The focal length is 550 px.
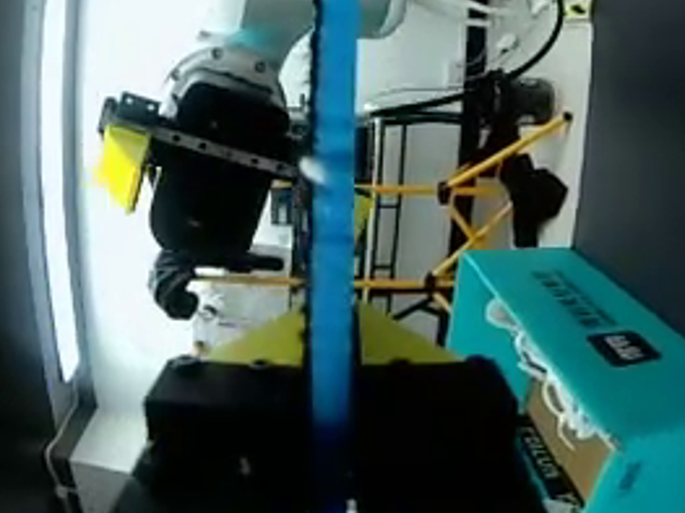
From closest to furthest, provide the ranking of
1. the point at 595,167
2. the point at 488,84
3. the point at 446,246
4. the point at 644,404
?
1. the point at 644,404
2. the point at 595,167
3. the point at 488,84
4. the point at 446,246

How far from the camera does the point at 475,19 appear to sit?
2933 millimetres

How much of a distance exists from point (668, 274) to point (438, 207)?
2.806m

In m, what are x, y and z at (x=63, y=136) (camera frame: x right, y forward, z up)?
(-1.672, 2.931, 0.638)

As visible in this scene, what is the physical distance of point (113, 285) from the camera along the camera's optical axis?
3456 millimetres

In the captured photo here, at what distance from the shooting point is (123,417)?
383.7 centimetres

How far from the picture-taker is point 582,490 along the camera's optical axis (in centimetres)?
62.4

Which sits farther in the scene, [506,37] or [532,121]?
[506,37]

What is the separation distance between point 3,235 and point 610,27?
3.403m

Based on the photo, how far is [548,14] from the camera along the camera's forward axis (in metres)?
2.197

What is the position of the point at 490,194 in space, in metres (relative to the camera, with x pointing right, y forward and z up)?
(0.744, 2.677, 0.294)

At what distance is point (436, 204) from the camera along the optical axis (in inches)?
128.37

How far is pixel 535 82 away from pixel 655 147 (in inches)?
77.80

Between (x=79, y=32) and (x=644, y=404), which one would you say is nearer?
(x=644, y=404)

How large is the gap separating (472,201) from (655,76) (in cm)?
265.0

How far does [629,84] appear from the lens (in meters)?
0.542

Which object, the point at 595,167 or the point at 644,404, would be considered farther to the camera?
the point at 595,167

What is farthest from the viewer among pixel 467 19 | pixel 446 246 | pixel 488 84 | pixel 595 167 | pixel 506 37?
pixel 446 246

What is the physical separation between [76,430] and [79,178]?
1876 mm

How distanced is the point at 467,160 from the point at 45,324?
279.0 cm

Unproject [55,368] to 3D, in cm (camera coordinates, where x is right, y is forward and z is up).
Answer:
(-183.3, 322.5, -84.2)

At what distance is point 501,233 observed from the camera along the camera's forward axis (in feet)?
9.319

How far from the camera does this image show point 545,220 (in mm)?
2348
